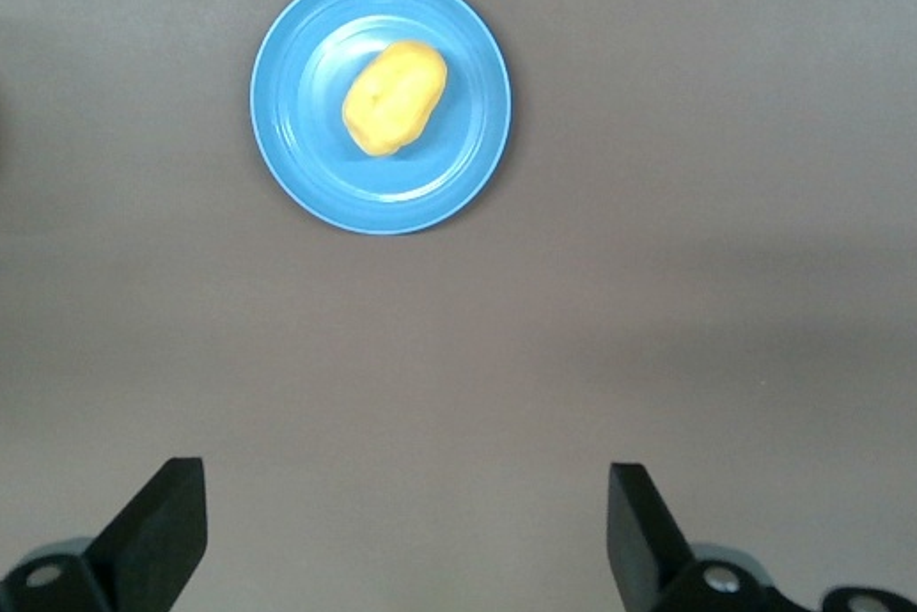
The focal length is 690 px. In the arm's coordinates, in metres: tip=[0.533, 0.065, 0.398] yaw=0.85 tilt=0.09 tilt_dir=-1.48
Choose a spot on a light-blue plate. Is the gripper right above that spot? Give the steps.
Light-blue plate: pixel (353, 15)
Going straight down, the gripper lands at: (469, 211)
Gap right in the image: about -0.086 m
Gap up in the image: about 0.155 m
Image right, in the arm's axes = (cos(yaw), sin(yaw)) = (cos(0.85), sin(0.85)) = (0.660, 0.751)
Image up, in the arm's axes = (-sin(yaw), cos(yaw)) = (-0.751, 0.660)
Move = gap right * image right + gap up * image up = -0.086 * (0.660, 0.751) + 0.155 * (-0.751, 0.660) = (-0.173, 0.038) m
New position = tip + move = (0.533, 0.065) + (-0.173, 0.038) = (0.360, 0.103) m
Distance to move = sqrt((-0.173)^2 + 0.038^2) = 0.177 m
Lined up (within 0.02 m)? 0.177 >= 0.02, so no
